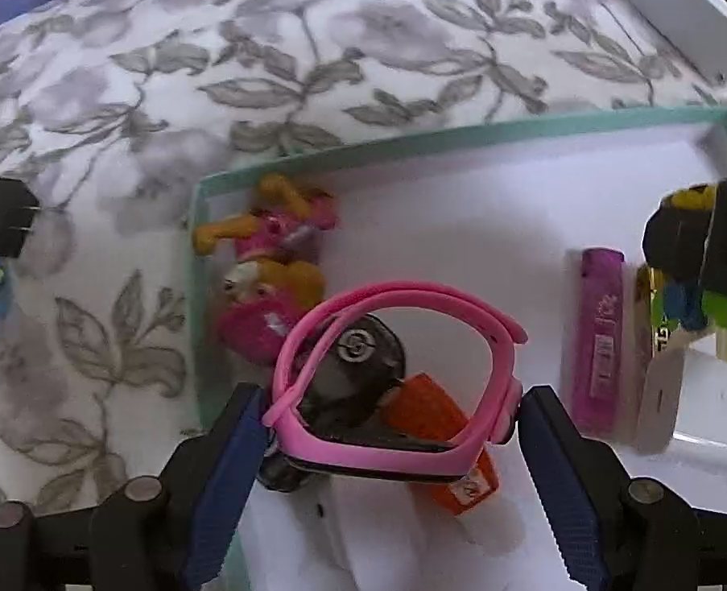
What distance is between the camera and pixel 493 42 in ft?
0.878

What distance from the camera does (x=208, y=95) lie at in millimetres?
259

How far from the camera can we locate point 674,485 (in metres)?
0.171

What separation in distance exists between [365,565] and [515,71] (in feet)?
0.857

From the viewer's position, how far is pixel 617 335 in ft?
0.611

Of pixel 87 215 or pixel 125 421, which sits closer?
pixel 125 421

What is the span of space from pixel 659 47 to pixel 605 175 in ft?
0.476

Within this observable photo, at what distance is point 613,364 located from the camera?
0.182m

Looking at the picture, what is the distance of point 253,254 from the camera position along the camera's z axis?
0.191 metres

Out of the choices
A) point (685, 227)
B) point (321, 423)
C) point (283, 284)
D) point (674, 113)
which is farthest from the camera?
point (674, 113)

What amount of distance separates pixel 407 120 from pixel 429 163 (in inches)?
1.48

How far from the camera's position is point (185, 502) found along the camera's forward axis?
0.076m

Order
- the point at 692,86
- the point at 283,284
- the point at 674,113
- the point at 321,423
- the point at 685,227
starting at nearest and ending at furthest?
the point at 685,227, the point at 321,423, the point at 283,284, the point at 674,113, the point at 692,86

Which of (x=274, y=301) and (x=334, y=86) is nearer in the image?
(x=274, y=301)

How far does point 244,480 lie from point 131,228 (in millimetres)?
177

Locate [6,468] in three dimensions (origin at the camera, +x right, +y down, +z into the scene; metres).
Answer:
(-0.175, 0.087, 0.186)

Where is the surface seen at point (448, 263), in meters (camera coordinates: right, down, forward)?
(0.037, -0.014, 0.213)

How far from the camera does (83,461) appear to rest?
0.618 ft

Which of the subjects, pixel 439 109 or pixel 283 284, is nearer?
pixel 283 284

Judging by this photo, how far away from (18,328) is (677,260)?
0.932 feet

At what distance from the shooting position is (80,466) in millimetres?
187

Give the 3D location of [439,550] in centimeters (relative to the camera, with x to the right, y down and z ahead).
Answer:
(2.8, 9.8, 17.1)

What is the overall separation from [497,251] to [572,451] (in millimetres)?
140
